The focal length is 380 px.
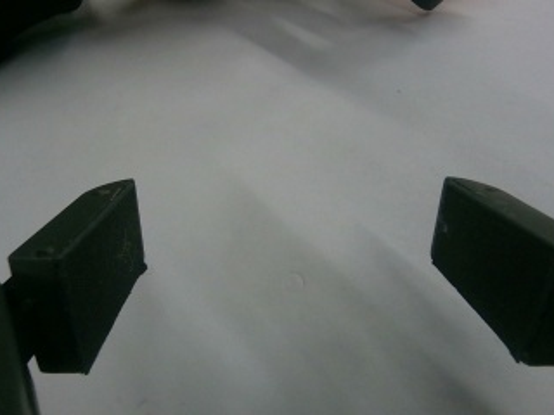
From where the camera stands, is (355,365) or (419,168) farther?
(419,168)

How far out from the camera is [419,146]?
14.4 cm

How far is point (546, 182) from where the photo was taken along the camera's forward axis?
13.0cm

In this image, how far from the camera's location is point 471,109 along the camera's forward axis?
148mm

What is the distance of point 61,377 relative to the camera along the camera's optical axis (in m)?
0.121

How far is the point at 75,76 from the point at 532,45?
0.711 ft

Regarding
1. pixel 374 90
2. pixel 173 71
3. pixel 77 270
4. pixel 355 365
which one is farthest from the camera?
pixel 173 71

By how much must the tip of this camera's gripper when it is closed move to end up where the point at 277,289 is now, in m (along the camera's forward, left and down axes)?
(0.014, 0.004, 0.021)

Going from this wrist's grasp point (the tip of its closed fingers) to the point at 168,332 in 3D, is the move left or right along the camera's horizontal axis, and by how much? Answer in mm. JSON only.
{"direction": "left", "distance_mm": 40}

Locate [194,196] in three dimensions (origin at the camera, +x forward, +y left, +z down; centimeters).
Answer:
(14.9, 3.3, -0.4)

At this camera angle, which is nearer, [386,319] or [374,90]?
[386,319]

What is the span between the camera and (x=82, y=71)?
0.649ft

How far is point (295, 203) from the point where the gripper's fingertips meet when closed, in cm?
2.9

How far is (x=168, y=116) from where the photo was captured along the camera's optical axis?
0.172 metres

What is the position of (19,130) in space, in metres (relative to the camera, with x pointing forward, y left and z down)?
(0.183, 0.130, -0.039)

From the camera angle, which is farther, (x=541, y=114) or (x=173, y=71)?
(x=173, y=71)

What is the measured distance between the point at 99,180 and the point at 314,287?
0.339ft

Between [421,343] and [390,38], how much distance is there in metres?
0.132

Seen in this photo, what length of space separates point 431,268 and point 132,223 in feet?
0.301

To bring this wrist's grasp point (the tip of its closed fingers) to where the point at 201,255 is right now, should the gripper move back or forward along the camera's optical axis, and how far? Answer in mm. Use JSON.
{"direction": "forward", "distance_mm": 23}

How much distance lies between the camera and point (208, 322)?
0.407 feet

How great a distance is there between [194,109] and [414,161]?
0.098 meters

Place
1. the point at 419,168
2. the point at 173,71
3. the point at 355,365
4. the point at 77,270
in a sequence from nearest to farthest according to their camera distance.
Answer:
the point at 77,270, the point at 355,365, the point at 419,168, the point at 173,71

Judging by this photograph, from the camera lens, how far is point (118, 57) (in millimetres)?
198

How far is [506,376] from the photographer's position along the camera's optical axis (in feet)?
0.345

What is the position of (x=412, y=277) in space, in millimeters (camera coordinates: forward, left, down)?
(122, -43, 22)

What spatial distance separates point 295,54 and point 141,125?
8.0cm
